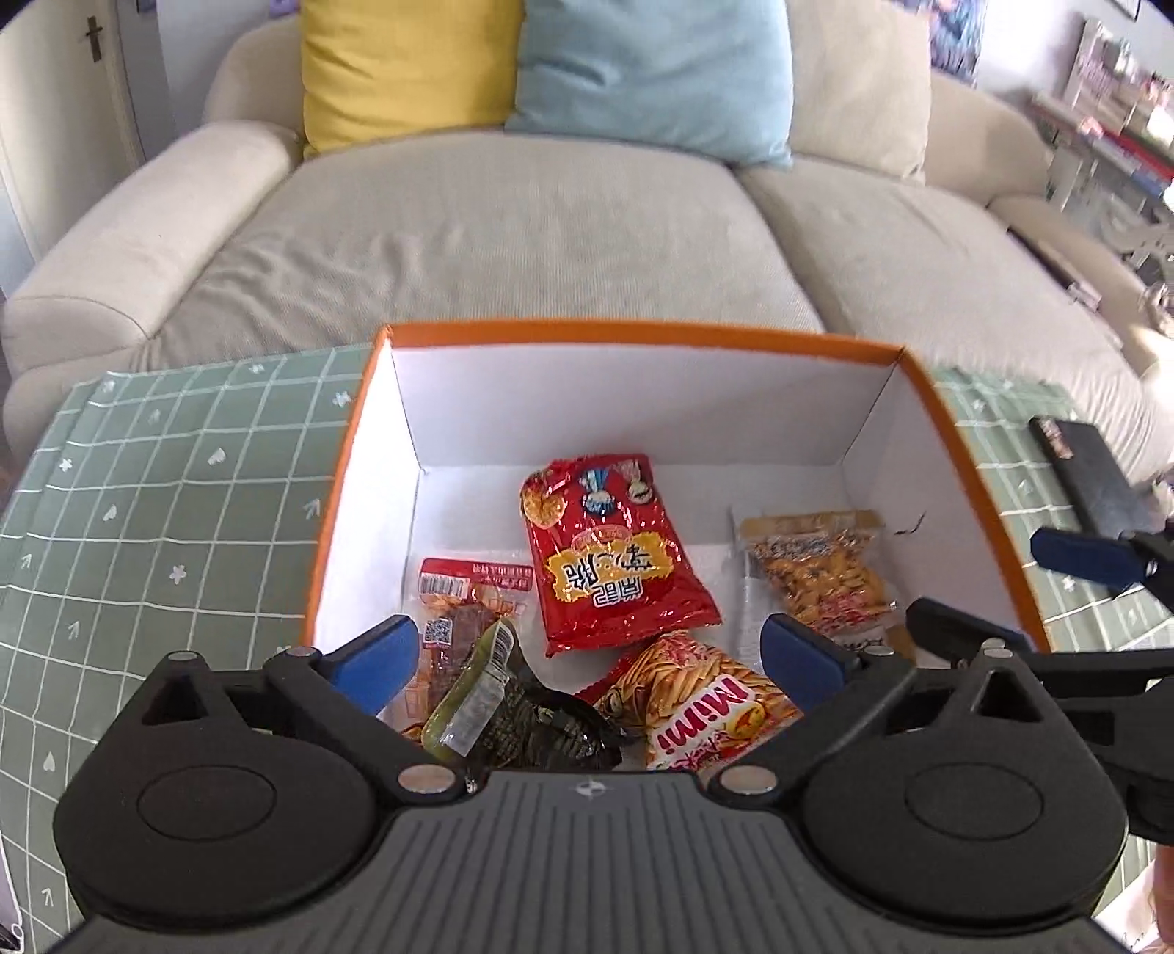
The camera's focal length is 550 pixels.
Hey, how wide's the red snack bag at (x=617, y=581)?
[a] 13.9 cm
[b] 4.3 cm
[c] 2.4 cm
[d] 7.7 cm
d
